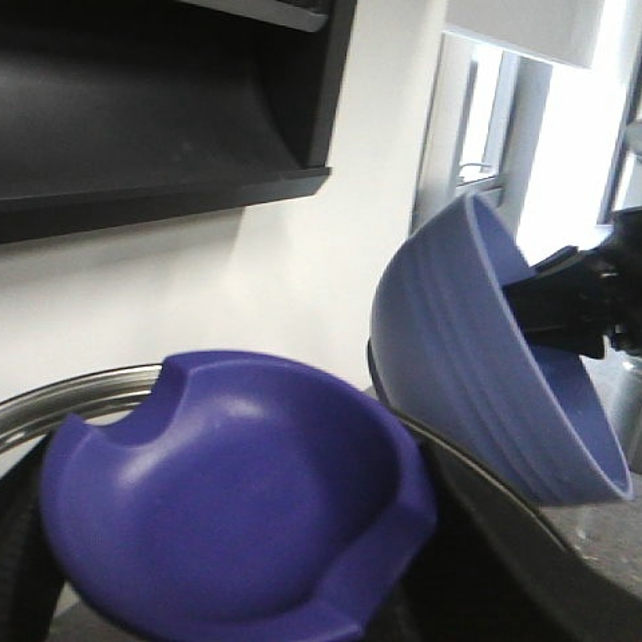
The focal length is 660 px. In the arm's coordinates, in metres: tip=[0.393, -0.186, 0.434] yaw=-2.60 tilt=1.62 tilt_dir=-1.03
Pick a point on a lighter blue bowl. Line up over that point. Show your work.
Lighter blue bowl: at (482, 363)
Spot straight below the gripper: (240, 481)
Error right in the image ≈ 0.093 m
Error up in the image ≈ 0.127 m
Image right, in the arm's axes = (cos(yaw), sin(yaw)) = (cos(-2.60), sin(-2.60)) = (-0.857, -0.516)
Image up, in the arm's axes = (-sin(yaw), cos(yaw)) = (0.516, -0.857)
Move = error right × image right + error up × image up = 0.093 × (-0.857, -0.516) + 0.127 × (0.516, -0.857) = (-0.014, -0.157) m
Target = tip + move = (0.393, -0.186) + (-0.014, -0.157) = (0.379, -0.343) m
Length of the move = √((-0.014)² + (-0.157)²) = 0.158 m
Lined up before the move (within 0.02 m)? 0.158 ≥ 0.02, so no
